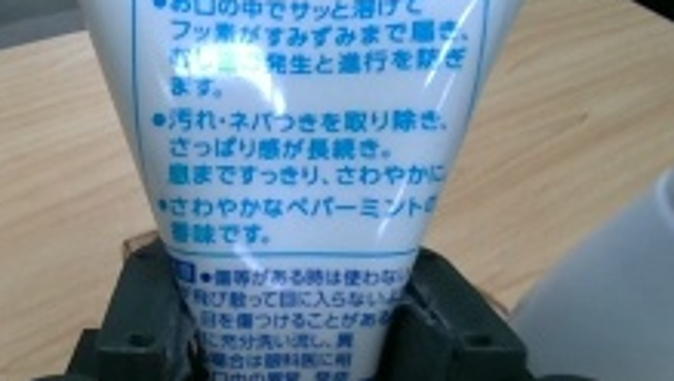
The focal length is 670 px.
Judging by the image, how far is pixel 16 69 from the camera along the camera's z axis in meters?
0.320

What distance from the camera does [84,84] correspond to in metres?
0.321

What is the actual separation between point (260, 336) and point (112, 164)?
0.219 metres

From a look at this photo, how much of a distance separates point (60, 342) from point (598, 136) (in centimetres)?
27.7

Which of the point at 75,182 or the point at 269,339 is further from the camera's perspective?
the point at 75,182

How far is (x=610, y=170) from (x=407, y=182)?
28.2 cm

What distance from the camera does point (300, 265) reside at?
84mm

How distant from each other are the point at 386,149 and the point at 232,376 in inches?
1.40

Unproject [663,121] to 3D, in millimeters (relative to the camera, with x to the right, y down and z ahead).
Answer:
(163, -34, 381)

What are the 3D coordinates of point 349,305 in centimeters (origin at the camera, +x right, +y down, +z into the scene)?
(0.1, 1.5, 8.7)

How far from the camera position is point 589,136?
0.360m

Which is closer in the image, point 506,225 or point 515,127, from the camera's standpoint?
point 506,225

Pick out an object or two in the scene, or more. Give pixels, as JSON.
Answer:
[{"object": "white toothpaste tube", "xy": [315, 84]}]

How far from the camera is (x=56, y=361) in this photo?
0.208 metres

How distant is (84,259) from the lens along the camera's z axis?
242 mm

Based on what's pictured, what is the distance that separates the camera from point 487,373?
0.252 ft

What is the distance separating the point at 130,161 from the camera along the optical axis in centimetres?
28.7

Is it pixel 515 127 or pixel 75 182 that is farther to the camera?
pixel 515 127
